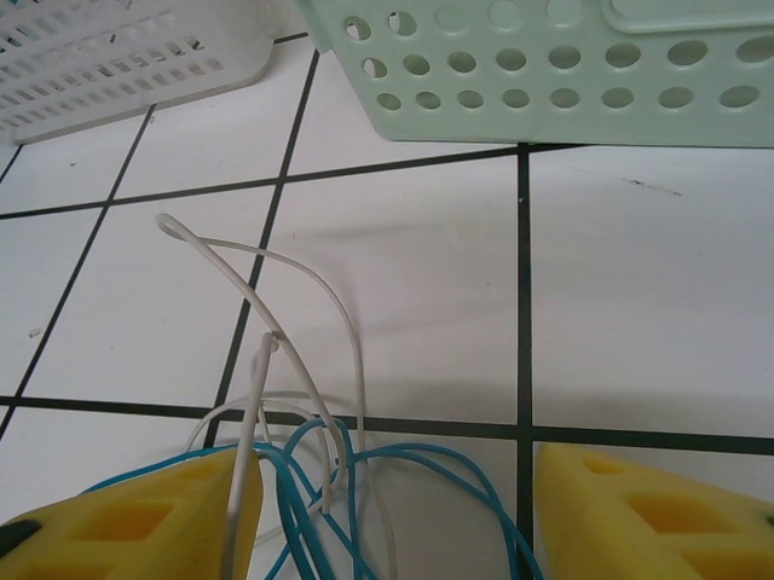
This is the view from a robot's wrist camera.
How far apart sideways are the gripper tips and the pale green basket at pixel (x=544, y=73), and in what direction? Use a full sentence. The lateral move that lines the hand up with the pale green basket at pixel (x=544, y=73) is 4.3 centimeters to the right.
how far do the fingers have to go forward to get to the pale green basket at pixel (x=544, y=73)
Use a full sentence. Ignoring sideways offset, the pale green basket at pixel (x=544, y=73) is ahead of the fingertips along the gripper's pointing direction by 8.4 centimeters.
